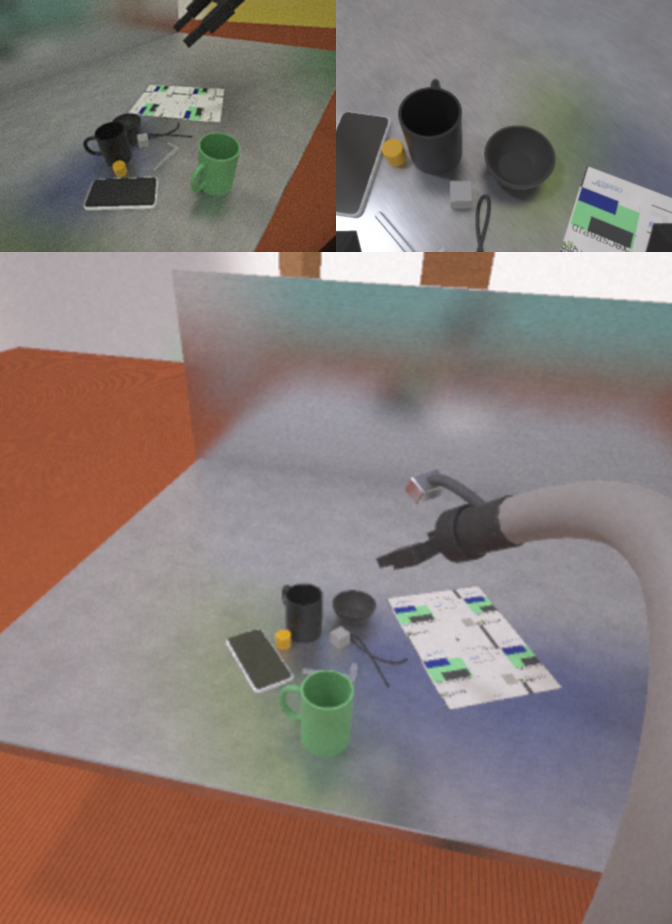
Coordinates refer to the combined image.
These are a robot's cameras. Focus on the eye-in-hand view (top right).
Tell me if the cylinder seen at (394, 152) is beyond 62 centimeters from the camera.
Nope

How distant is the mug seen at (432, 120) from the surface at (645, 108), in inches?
12.1 inches

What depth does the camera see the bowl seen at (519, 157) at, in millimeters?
397 millimeters

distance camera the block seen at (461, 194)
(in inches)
13.2 inches

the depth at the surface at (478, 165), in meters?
0.388 meters

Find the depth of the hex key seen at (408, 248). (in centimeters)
30.9 centimeters

